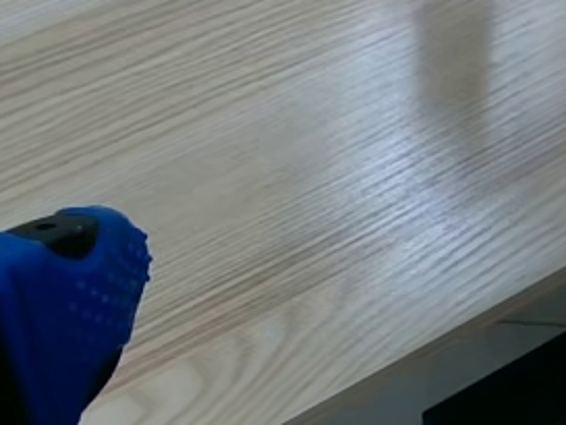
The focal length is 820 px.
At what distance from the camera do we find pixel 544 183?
28.4cm

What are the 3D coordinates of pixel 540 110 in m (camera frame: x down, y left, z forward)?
(-0.039, -0.097, 0.300)

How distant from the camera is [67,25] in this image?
0.357 meters

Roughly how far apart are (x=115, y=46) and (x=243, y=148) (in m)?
0.078

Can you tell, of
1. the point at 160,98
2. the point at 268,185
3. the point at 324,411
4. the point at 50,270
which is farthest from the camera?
the point at 160,98

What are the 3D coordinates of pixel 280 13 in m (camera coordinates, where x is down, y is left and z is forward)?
(-0.083, 0.000, 0.343)

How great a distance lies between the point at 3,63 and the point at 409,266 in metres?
0.191

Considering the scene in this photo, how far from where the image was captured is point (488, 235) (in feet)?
0.913

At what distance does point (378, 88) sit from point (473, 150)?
47mm

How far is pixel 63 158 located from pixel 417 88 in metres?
0.137

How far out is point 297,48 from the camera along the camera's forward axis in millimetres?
332

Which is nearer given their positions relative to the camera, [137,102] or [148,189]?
[148,189]

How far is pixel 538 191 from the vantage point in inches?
11.15

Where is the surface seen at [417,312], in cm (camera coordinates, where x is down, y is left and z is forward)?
(3.3, -4.5, 26.9)

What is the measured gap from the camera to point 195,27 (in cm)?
34.6

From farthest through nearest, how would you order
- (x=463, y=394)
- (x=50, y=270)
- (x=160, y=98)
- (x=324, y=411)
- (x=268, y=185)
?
(x=463, y=394)
(x=160, y=98)
(x=268, y=185)
(x=324, y=411)
(x=50, y=270)

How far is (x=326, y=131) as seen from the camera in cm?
31.0

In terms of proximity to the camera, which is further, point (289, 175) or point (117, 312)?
point (289, 175)

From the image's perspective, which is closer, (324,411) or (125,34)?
(324,411)

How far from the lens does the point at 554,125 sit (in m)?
0.295

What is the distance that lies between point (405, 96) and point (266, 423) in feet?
0.439

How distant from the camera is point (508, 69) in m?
0.312

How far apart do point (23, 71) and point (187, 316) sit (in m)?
0.134
